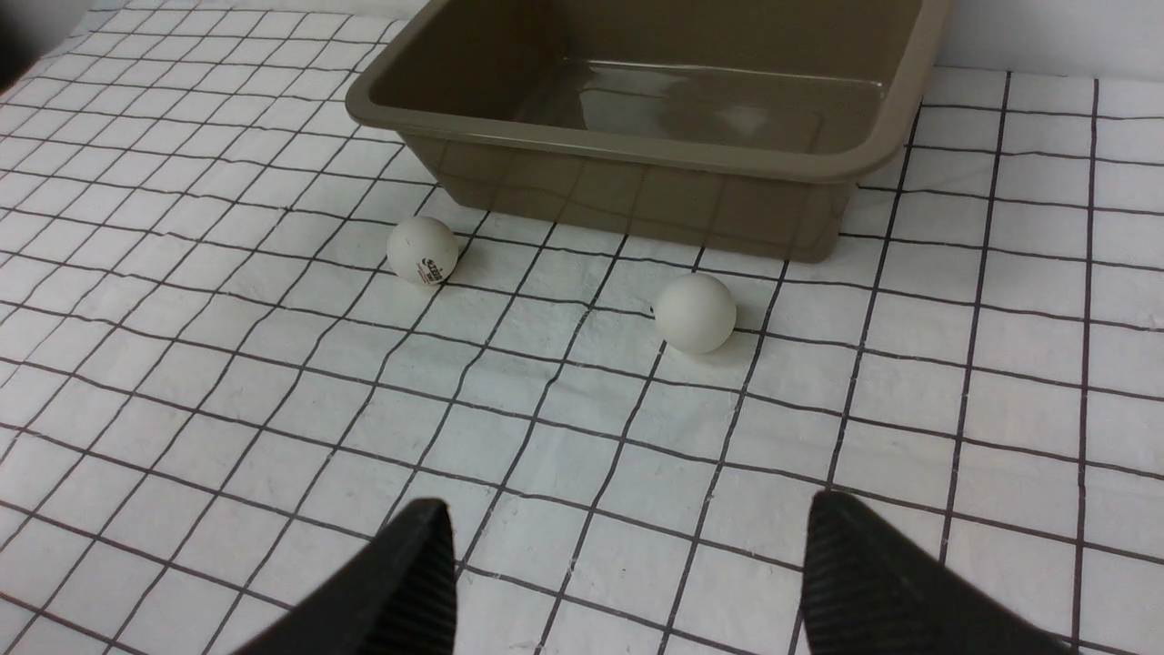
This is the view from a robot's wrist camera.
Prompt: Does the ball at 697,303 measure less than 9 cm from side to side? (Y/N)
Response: Y

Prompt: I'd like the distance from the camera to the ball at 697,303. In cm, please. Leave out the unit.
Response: 39.5

